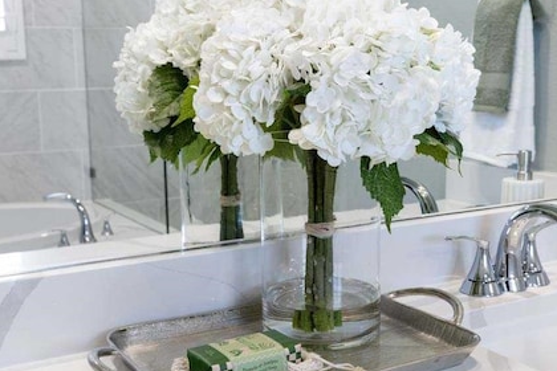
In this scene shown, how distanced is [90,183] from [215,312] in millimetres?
274

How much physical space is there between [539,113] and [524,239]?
366 mm

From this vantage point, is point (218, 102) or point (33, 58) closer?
point (218, 102)

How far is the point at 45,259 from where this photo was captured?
102 cm

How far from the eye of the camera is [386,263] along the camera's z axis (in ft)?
3.98

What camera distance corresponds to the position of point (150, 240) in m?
1.10

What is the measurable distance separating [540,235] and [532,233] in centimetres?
13

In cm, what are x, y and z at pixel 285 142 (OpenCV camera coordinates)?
(1, -5, 93)

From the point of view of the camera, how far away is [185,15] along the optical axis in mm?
1011

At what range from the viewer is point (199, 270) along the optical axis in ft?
3.49

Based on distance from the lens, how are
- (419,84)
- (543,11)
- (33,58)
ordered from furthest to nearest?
(543,11) > (33,58) > (419,84)

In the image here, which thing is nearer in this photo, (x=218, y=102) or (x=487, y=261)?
(x=218, y=102)

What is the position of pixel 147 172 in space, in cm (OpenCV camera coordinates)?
(-19, -2, 115)

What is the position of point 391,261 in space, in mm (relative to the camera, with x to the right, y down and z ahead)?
(182, 123, 1219)

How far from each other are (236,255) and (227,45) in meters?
0.37

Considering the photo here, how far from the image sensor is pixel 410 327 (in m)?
1.04

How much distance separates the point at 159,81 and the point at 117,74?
0.12 meters

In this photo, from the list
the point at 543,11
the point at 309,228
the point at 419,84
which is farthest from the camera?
the point at 543,11

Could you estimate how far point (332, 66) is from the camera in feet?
2.59

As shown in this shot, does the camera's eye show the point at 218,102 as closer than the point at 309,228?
Yes

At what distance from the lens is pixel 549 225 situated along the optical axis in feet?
4.28

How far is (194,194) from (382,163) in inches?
13.7

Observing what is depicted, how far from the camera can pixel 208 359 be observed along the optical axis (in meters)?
0.82
